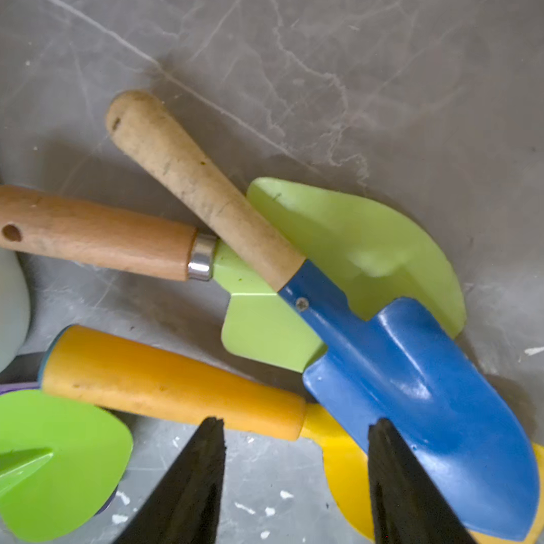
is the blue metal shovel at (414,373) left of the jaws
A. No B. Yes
A
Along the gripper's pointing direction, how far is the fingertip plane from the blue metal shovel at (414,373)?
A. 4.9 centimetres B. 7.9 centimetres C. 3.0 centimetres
C
